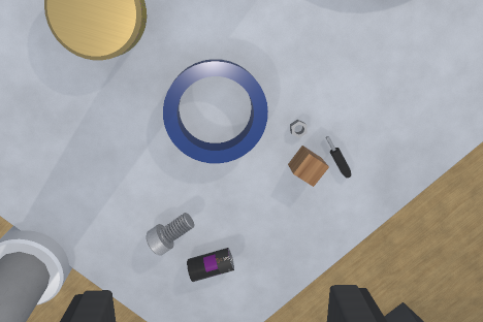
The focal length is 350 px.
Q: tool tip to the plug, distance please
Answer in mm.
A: 316 mm
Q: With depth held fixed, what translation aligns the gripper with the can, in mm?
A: 106 mm left / 79 mm up
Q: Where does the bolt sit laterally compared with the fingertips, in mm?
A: 54 mm left
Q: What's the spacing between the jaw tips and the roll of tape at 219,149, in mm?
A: 273 mm
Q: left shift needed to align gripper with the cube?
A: no
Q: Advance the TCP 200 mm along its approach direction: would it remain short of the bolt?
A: yes
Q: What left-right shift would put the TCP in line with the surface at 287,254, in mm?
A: 84 mm right
